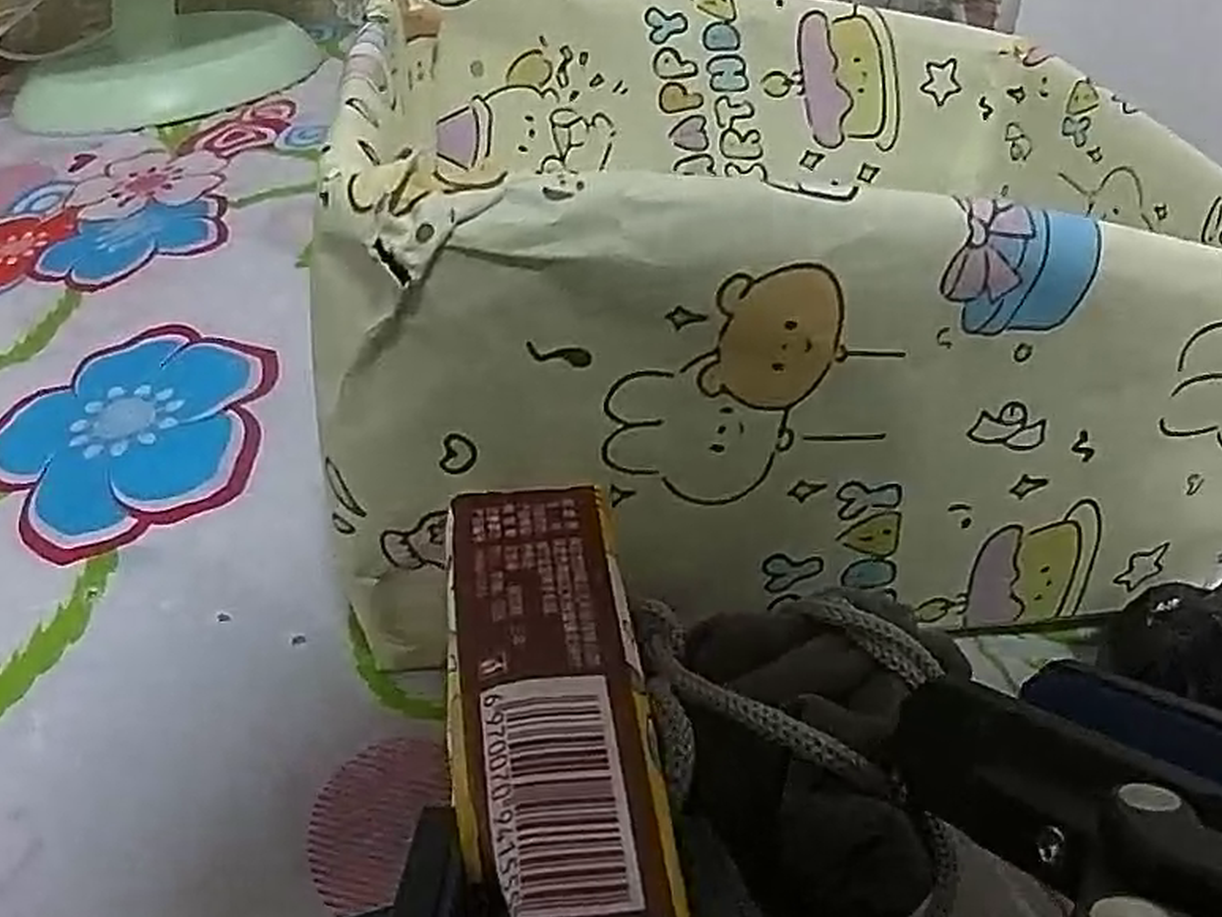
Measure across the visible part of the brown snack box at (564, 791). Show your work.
True span ≈ 2.1 cm
Opposite edges: (456, 799), (662, 784)
Apparent span = √((662 - 456)² + (799 - 784)²) = 207 px
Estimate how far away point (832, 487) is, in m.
0.155
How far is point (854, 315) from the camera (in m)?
0.128
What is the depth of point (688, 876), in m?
0.099
